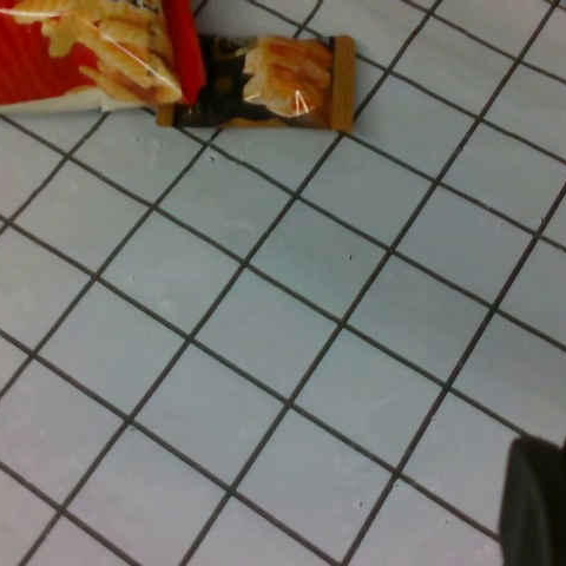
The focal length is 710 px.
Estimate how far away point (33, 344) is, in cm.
28.7
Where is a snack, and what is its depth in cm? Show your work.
Pixel: (269, 79)
Edges: (255, 125), (257, 36)
Size in the image = sqrt((257 - 255)^2 + (125 - 36)^2) = 89 px
Physical size ≈ 4.0 cm
Depth = focal length * physical size / size in the image = 710 * 4.0 / 89 = 31.9 cm
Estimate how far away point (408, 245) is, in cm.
30.2
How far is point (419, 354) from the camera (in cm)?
28.4
